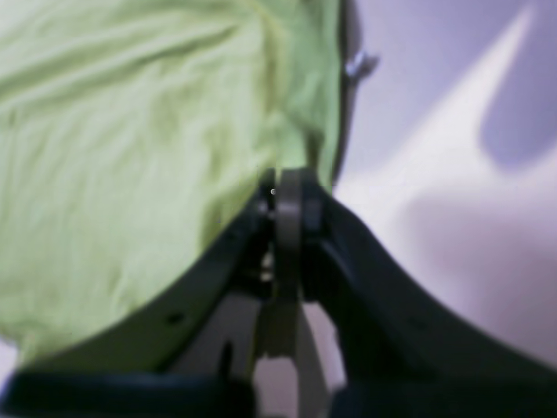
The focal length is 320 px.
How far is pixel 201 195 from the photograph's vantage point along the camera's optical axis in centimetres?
19.4

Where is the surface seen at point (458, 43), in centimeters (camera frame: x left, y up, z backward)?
(-8.9, 8.2, -15.2)

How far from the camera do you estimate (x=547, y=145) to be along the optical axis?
135 millimetres

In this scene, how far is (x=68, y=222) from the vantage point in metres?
0.229

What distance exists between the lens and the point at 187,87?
0.683ft

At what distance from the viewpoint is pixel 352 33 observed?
0.171 meters

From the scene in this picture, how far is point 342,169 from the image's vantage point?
16.5 centimetres

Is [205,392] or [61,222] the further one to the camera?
[61,222]

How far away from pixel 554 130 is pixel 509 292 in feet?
0.247

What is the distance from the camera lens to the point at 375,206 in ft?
0.517

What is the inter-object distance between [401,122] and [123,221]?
0.181 metres

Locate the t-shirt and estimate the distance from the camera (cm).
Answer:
[68,146], 23.6 cm

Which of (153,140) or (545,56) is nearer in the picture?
(545,56)

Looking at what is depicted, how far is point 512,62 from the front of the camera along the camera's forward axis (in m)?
0.143

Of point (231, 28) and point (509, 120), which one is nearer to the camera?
point (509, 120)

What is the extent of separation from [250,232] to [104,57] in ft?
0.715

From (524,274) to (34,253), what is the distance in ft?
0.988

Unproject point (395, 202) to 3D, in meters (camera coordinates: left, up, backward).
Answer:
(-0.058, 0.003, -0.154)
